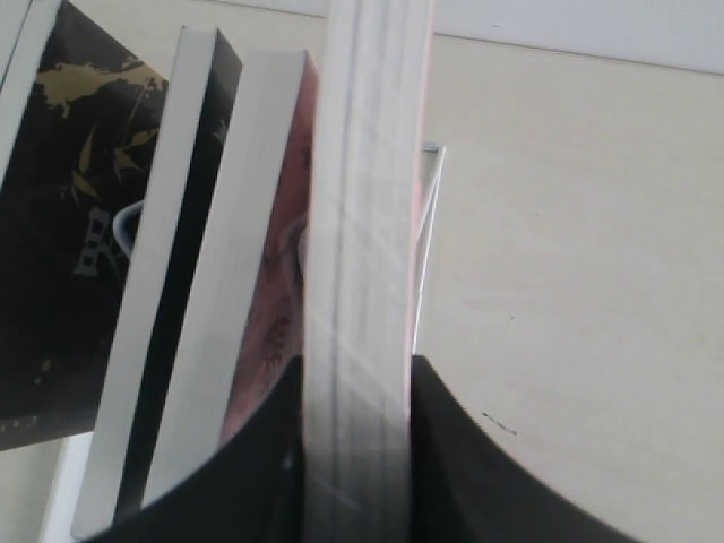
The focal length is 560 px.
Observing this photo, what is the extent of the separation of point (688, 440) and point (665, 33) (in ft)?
0.74

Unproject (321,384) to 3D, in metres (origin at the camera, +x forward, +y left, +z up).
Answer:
(0.083, 0.006, -0.020)

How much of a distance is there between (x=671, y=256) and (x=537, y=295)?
0.255ft

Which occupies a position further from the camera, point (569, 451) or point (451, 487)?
point (569, 451)

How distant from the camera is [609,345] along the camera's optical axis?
324 millimetres

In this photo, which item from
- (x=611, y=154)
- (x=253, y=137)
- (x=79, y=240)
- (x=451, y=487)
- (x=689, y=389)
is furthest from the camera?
(x=611, y=154)

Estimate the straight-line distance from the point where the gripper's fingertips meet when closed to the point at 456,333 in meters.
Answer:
0.23

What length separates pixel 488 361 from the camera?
335mm

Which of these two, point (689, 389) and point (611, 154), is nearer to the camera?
point (689, 389)

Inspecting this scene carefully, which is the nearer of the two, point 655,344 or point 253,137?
point 253,137

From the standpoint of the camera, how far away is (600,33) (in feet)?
1.09

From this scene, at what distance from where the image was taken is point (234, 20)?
0.40 metres

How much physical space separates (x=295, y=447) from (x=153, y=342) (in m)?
0.09

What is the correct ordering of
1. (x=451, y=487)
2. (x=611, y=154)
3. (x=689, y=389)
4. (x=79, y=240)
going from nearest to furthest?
(x=451, y=487) < (x=79, y=240) < (x=689, y=389) < (x=611, y=154)

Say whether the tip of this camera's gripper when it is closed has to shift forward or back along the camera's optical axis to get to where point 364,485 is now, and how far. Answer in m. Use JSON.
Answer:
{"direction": "back", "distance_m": 0.042}

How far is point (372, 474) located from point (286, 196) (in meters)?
0.10

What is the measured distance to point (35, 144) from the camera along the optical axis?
0.18m

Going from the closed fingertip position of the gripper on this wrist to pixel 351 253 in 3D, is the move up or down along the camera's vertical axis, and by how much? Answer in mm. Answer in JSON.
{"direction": "up", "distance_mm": 31}

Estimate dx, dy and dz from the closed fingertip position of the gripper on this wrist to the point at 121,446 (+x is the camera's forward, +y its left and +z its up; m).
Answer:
(0.032, 0.064, -0.022)

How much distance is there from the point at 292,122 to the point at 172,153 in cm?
3.7

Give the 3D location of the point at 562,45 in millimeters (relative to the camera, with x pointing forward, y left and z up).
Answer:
(353, -127, 127)

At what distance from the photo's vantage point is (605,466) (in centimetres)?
31.5

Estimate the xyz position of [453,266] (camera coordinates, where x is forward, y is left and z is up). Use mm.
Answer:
(347, -58, -11)

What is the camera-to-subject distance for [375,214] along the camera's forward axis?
0.08 m

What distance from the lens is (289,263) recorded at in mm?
174

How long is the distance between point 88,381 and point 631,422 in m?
0.28

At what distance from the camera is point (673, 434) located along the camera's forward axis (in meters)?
0.31
